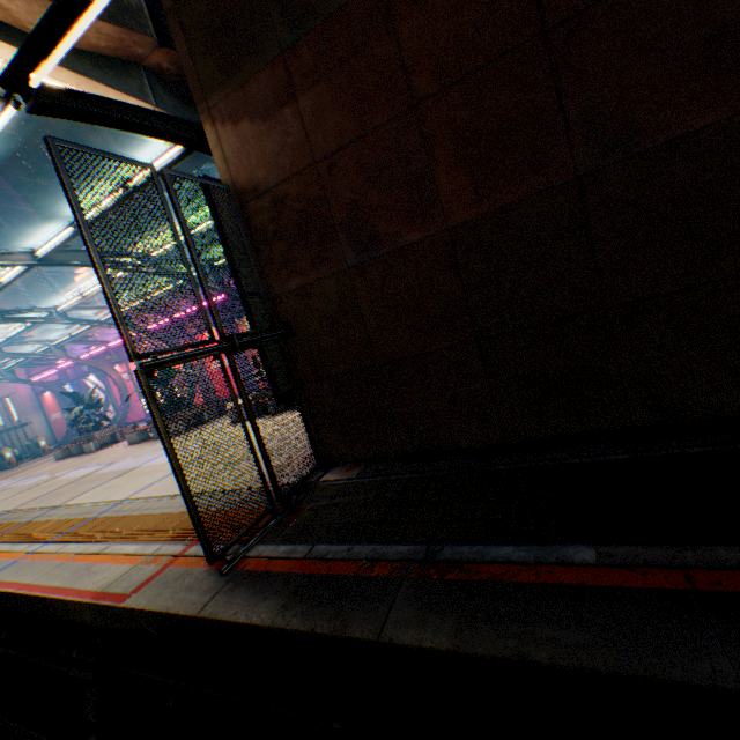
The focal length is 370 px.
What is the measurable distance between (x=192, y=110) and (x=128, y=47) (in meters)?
3.10

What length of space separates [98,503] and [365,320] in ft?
26.7

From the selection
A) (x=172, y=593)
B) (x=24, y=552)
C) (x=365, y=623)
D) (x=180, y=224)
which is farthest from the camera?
(x=24, y=552)

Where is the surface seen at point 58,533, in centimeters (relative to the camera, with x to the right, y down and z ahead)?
(-623, 327, 739)

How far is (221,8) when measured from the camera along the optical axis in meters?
5.28

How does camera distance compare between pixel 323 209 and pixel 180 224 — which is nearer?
pixel 180 224

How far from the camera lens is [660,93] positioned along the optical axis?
12.0 feet

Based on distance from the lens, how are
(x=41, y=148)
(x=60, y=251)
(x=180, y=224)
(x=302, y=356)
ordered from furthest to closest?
(x=41, y=148), (x=60, y=251), (x=302, y=356), (x=180, y=224)

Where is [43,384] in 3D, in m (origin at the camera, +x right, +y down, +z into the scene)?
(-24.57, 1.09, 27.83)

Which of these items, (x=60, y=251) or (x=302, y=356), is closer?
(x=302, y=356)

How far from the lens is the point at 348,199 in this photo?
519 cm

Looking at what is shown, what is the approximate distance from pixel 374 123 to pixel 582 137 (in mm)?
2484

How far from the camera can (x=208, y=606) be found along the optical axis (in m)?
3.66

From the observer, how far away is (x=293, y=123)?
17.2 ft

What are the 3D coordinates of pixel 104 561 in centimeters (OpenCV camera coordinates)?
(-392, 283, 546)

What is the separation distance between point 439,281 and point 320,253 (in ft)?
6.14

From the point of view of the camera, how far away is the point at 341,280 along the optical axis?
553 cm

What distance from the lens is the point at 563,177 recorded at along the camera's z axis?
4.14 metres

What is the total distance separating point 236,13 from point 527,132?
447 cm

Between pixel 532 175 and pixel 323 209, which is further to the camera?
pixel 323 209

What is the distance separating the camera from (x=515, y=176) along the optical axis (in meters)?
4.32

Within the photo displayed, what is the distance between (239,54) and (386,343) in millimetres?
4672

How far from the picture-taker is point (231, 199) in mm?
5824
